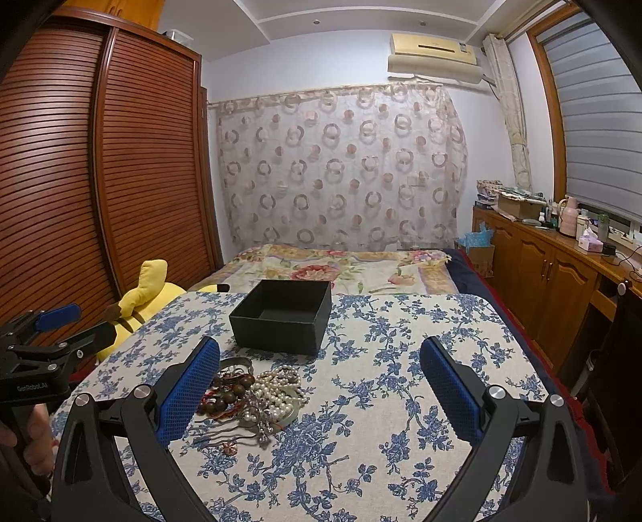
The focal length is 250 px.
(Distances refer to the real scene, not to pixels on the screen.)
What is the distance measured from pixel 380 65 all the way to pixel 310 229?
68.25 inches

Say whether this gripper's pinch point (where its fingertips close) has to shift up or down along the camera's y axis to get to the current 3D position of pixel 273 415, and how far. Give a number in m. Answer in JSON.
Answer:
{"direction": "down", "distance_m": 0.116}

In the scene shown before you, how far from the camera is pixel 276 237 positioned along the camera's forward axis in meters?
2.349

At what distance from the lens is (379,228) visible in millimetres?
2175

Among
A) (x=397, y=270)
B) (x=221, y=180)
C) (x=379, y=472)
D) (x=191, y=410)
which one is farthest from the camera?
(x=221, y=180)

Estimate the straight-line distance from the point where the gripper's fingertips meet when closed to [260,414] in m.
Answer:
0.153

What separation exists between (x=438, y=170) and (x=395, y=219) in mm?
605

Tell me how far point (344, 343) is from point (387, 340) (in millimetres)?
63

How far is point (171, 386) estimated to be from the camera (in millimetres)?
68

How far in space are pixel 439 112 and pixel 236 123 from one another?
1.876 meters

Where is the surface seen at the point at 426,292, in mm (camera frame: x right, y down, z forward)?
(473, 96, 1020)

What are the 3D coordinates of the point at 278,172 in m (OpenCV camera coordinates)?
(-0.378, -0.903, 2.113)

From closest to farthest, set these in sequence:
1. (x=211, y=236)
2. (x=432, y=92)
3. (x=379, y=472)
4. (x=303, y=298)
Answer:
(x=379, y=472)
(x=303, y=298)
(x=211, y=236)
(x=432, y=92)

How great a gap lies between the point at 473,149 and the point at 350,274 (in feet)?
5.721

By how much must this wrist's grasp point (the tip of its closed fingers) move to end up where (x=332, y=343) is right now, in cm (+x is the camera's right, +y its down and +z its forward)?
(1.7, 7.0, 22.3)

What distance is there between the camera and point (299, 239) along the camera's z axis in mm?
2320

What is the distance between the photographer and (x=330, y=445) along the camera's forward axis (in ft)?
0.657

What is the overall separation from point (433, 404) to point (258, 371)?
225 mm

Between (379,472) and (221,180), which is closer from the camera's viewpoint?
(379,472)

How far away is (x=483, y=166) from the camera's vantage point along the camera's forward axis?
70.25 inches

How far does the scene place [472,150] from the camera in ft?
5.744

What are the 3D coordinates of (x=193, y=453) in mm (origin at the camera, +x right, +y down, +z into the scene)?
(-132, 192, 182)

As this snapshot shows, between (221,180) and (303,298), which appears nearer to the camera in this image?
(303,298)

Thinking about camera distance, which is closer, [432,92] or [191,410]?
[191,410]

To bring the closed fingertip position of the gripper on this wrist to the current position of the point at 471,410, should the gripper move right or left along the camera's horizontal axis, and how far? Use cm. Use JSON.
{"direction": "right", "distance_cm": 4.7}

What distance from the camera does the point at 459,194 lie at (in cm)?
191.5

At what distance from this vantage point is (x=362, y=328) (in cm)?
38.3
